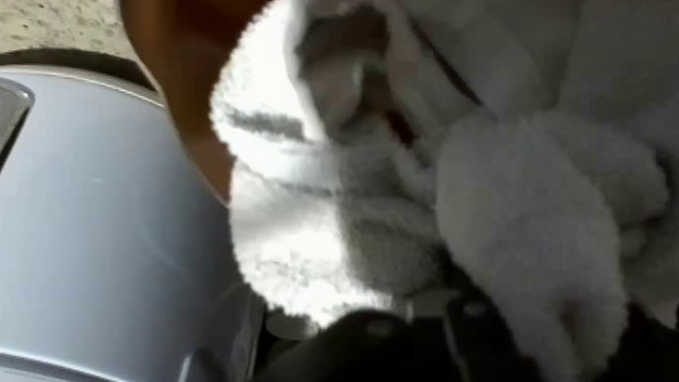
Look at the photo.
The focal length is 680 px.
Prompt: Where along the depth axis is the white rice cooker at column 40, row 241, counting from the camera in inches?
Response: 13.8in

Prompt: Distance of the spot at column 534, row 223 from the lens in inches?
Response: 4.7in

Prompt: need distance the white rice cooker at column 40, row 241 to the spot at column 488, row 192
(Unit: inches)
Response: 11.2in

Prompt: Depth of the spot at column 63, row 27 from the viewer in inches?
Response: 16.7in

Prompt: The spot at column 7, row 112 — depth in inches?
Response: 15.1in

Prompt: From where this photo was taken, how far away is the spot at column 124, row 201 in inches?
Response: 15.2in

Prompt: How far is the spot at column 495, row 91 from where the picture was taken in inches?
Response: 5.7in

